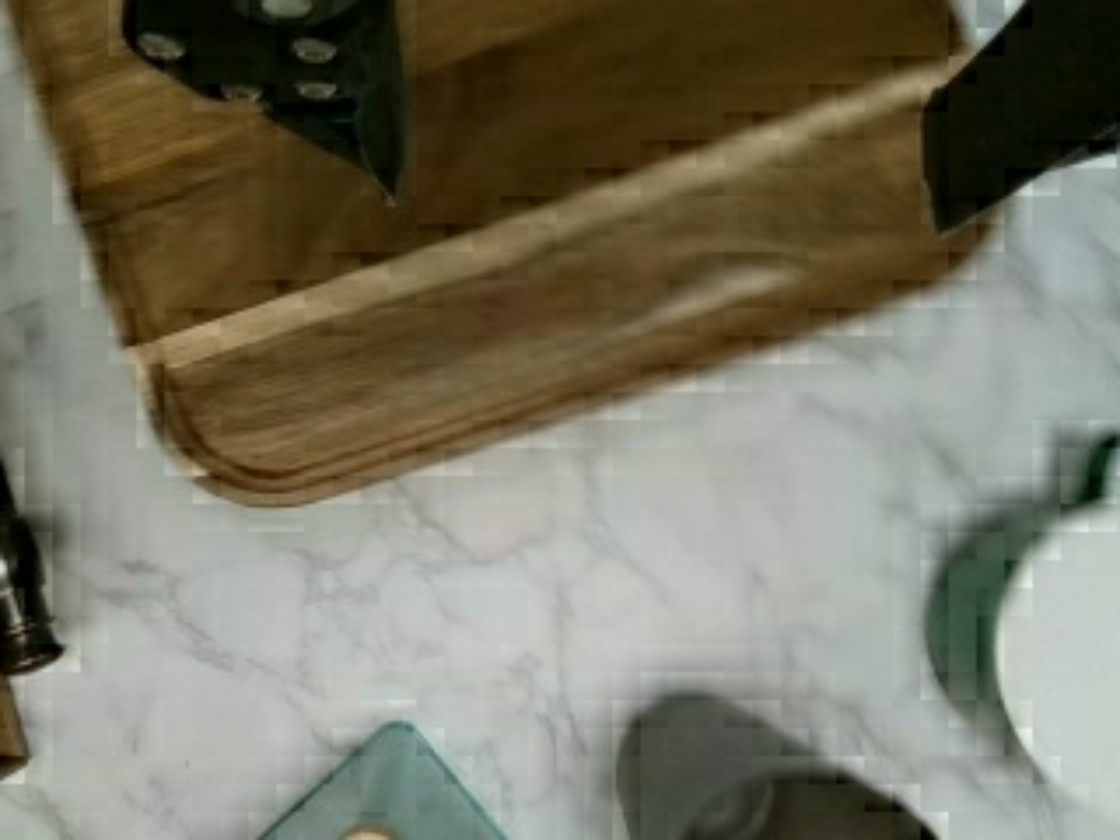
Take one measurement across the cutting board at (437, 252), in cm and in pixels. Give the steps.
Actual span ~ 37.9 cm
Opposite edges: (96, 252), (967, 252)
Span in pixels = 967 - 96 = 871 px
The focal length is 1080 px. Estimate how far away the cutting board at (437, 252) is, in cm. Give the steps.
Distance from the camera = focal length * actual span / span in pixels = 1080 * 37.9 / 871 = 47.0 cm
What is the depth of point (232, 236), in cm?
47.3
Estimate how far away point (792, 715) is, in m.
0.471
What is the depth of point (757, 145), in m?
0.470
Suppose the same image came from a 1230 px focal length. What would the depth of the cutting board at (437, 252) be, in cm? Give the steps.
Distance from the camera = focal length * actual span / span in pixels = 1230 * 37.9 / 871 = 53.5 cm
